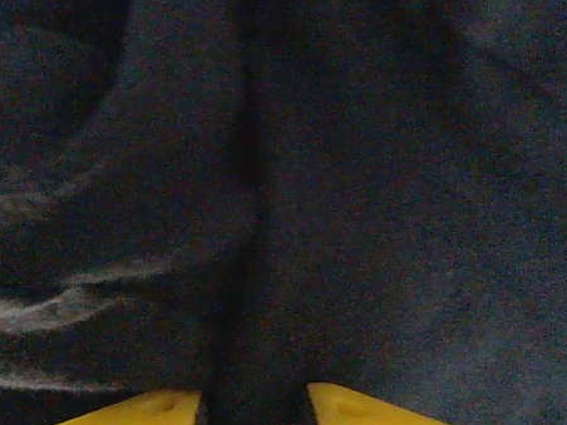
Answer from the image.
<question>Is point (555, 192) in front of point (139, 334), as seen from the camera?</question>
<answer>no</answer>
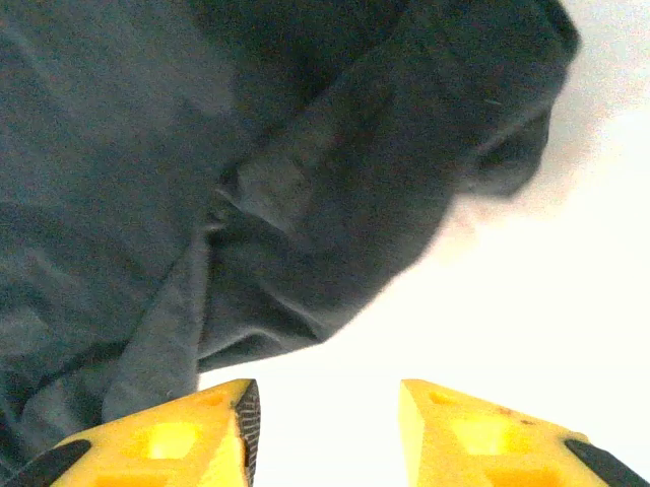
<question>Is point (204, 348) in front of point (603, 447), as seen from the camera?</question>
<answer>no</answer>
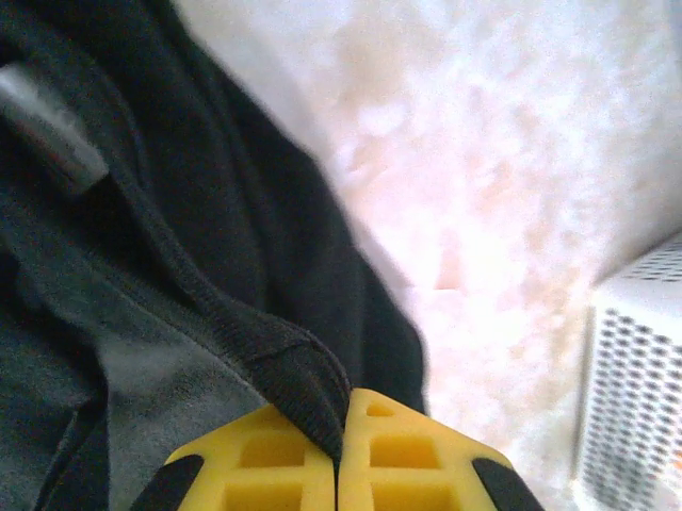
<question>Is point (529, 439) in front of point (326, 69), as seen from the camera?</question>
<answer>no</answer>
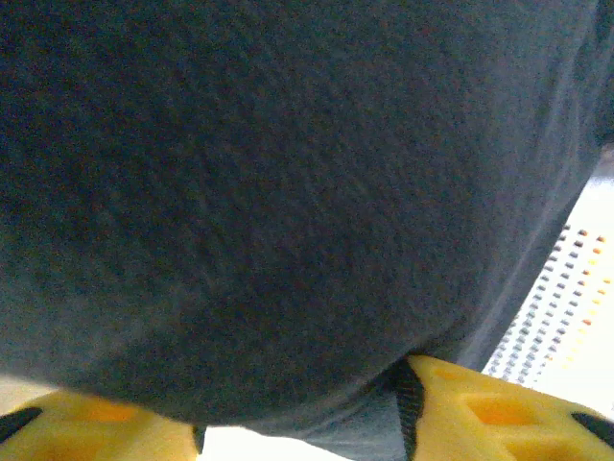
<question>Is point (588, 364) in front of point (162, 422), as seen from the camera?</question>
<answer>no</answer>
